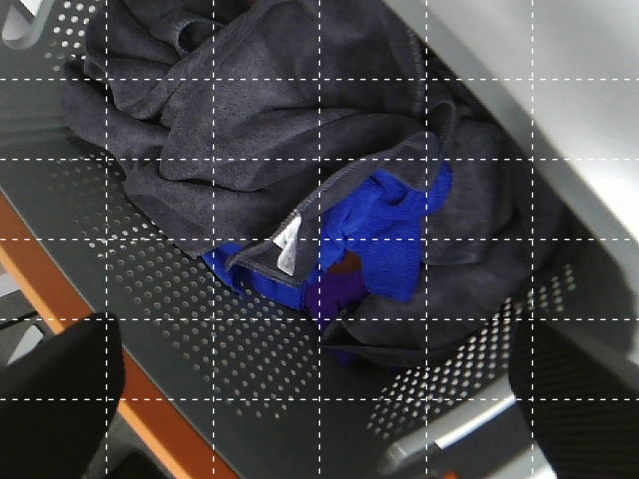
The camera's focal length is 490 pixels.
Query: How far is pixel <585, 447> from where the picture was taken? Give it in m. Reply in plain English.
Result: 0.094 meters.
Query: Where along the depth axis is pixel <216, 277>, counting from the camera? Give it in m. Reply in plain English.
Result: It's roughly 0.407 meters from the lens.
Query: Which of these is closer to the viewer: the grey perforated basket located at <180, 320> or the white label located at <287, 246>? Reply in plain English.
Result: The nearer one is the white label.
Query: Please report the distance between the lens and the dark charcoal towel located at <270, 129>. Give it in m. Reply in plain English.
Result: Estimated at 0.317 meters.
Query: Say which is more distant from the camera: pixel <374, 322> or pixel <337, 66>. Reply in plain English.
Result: Pixel <374, 322> is the more distant one.
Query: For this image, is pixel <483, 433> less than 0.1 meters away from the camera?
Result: no
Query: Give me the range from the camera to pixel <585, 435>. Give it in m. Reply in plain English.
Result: 0.094 meters or so.
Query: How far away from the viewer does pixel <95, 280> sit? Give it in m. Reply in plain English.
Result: It's about 0.335 meters away.
